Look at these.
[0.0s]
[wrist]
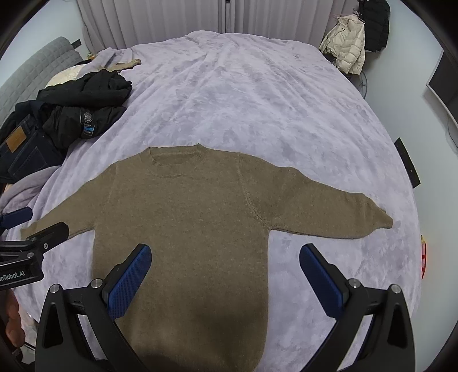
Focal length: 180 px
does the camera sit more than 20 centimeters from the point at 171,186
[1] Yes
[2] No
1
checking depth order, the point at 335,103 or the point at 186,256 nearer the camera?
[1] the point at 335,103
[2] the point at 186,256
2
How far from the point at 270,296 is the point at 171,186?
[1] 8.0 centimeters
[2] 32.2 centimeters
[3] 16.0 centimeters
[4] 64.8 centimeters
2
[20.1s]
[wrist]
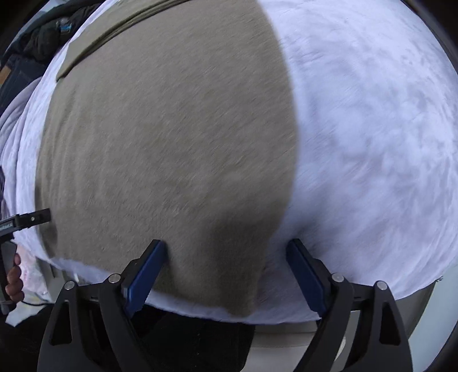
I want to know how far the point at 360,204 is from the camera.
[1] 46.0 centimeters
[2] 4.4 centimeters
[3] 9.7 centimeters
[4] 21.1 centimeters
3
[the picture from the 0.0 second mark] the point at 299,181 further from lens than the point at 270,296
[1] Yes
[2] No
1
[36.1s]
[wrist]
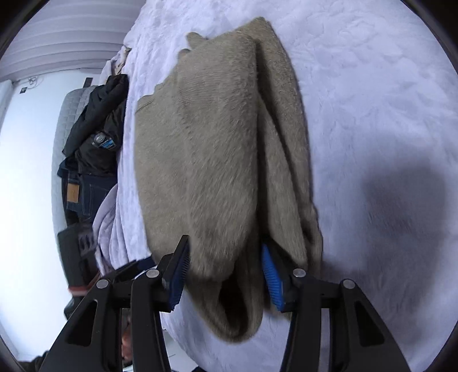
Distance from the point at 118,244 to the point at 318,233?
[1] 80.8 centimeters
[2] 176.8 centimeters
1
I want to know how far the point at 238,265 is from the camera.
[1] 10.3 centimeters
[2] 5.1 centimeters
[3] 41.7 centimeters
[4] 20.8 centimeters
1
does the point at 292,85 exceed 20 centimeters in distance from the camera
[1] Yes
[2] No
2
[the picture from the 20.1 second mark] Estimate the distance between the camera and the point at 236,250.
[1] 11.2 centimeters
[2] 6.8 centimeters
1
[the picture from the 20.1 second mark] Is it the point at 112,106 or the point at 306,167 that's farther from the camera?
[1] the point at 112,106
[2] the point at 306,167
1
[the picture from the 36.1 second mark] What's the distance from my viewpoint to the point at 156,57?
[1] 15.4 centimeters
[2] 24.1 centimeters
2
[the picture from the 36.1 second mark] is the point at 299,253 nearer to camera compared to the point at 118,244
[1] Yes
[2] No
1
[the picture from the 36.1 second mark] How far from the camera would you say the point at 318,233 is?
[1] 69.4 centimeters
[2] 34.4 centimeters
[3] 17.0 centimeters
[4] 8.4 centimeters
4
